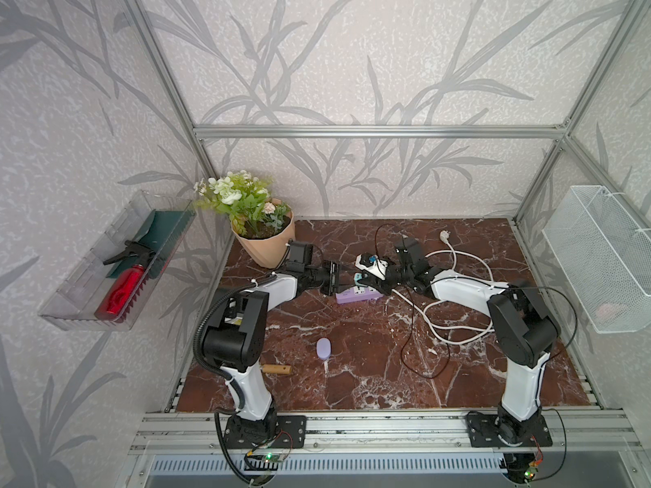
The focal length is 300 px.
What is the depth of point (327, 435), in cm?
75.4
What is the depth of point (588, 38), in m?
0.784
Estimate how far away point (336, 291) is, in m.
0.874
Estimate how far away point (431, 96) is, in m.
0.902
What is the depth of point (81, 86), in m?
0.605
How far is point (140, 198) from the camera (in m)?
0.767
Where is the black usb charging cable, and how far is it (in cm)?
(441, 375), 84.3 cm
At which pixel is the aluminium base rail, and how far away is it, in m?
(587, 432), 0.763 m
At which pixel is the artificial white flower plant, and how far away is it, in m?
(244, 197), 0.887 m
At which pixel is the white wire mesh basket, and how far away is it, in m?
(627, 288), 0.622 m
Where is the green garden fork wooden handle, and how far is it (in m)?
(275, 369), 0.832 m
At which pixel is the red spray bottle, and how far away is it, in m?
(124, 286), 0.612 m
